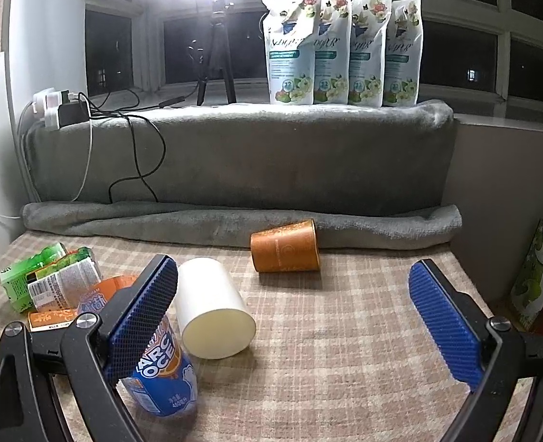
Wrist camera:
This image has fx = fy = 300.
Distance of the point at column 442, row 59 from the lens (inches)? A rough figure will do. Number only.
38
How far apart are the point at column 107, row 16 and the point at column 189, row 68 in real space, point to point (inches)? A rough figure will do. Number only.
17
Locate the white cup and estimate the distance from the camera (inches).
column 212, row 314, 10 inches
